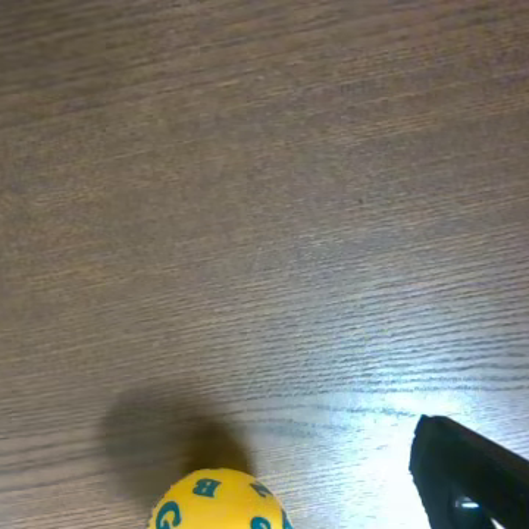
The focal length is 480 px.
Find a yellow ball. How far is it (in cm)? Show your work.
Position in the image: (218, 500)
Endpoints: (162, 498), (275, 498)
Size in pixels = 275 − 162 = 113 px
Actual size ≈ 4.8 cm
Depth = focal length × actual size / size in pixels = 480 × 4.8 / 113 = 20.4 cm
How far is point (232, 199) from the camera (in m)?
0.213
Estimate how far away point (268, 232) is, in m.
0.216
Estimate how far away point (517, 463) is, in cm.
7.1
